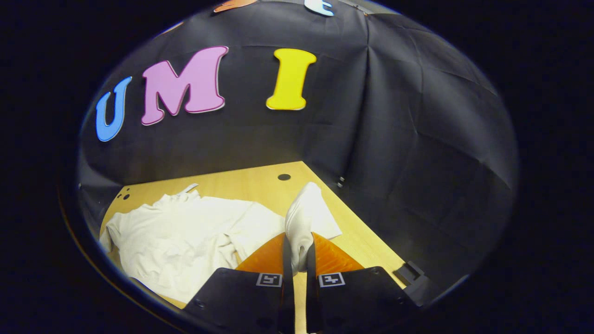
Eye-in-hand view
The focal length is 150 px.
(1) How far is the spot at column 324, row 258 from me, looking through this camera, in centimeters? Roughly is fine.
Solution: 9 cm.
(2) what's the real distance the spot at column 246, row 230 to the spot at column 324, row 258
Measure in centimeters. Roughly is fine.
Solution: 28 cm.
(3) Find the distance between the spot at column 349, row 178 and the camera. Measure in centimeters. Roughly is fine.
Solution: 74 cm.
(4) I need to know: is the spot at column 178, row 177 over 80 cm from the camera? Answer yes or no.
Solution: No.
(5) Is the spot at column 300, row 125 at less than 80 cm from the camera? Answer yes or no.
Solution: Yes.
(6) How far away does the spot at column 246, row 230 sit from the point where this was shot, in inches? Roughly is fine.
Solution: 12 in.
